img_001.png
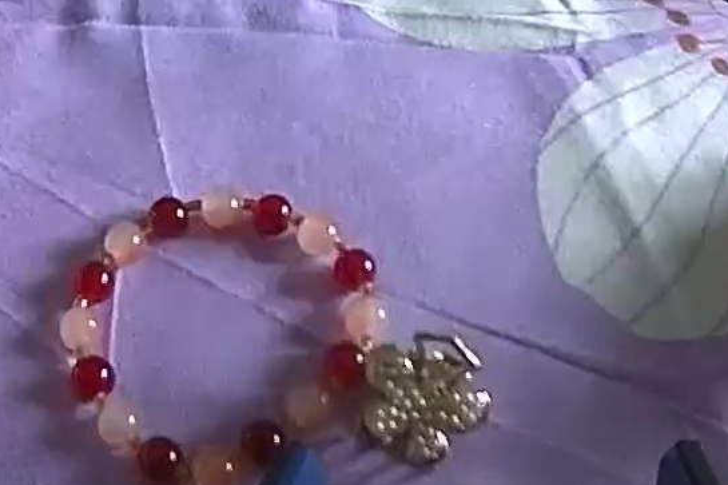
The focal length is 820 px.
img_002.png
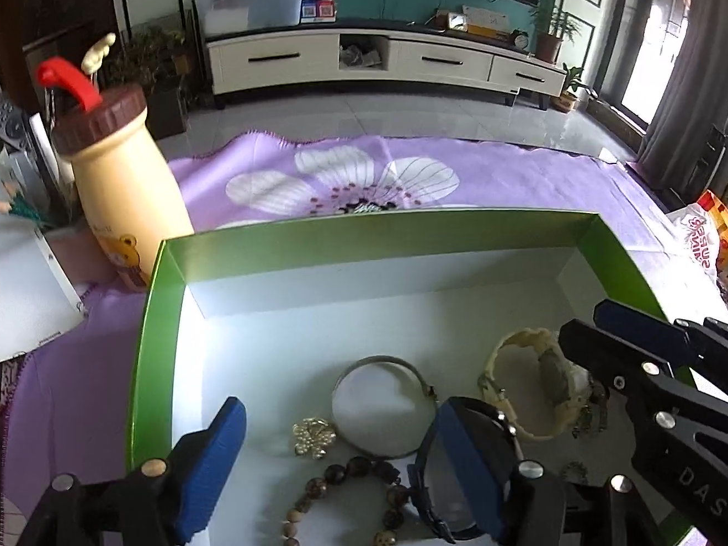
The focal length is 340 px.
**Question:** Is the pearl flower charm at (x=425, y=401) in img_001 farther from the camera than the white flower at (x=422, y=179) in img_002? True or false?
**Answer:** False

